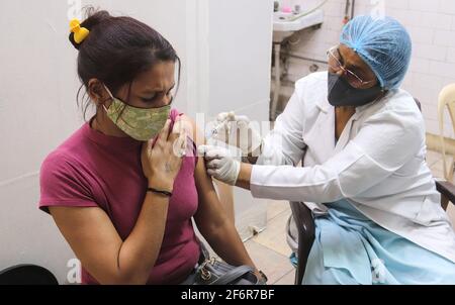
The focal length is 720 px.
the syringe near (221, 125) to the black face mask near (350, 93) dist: 0.41 m
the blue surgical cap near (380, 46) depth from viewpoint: 2.09 m
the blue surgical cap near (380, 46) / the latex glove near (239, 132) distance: 0.54 m
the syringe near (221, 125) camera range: 2.27 m
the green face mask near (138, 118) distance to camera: 1.89 m
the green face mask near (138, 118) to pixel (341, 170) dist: 0.64 m
